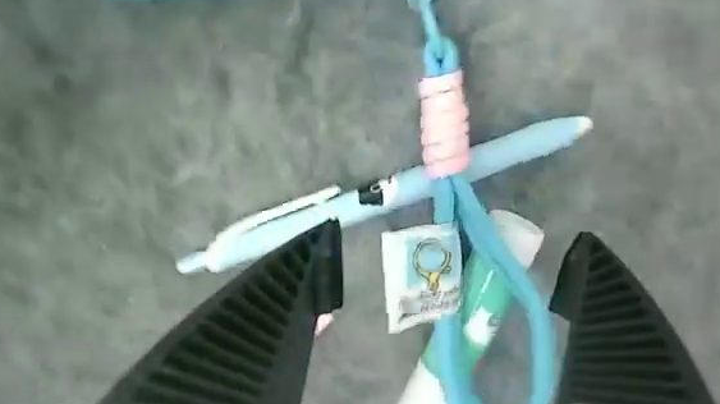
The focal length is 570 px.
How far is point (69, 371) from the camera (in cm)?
20.6
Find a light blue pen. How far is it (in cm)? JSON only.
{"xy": [393, 189], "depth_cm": 19.5}
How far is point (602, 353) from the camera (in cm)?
9.1
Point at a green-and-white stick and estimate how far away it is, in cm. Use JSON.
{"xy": [469, 343], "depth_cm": 19.7}
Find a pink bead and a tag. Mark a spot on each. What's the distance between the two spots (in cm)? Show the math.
Pink bead: pixel (444, 125), depth ≈ 17.8 cm
Tag: pixel (425, 279), depth ≈ 18.6 cm
Gap in the image plane ≈ 5.0 cm
Depth gap = 18.6 - 17.8 = 0.8 cm
Distance = sqrt(gap in the image plane^2 + depth gap^2) = sqrt(5.0^2 + 0.8^2) = 5.1 cm
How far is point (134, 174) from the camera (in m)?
0.192
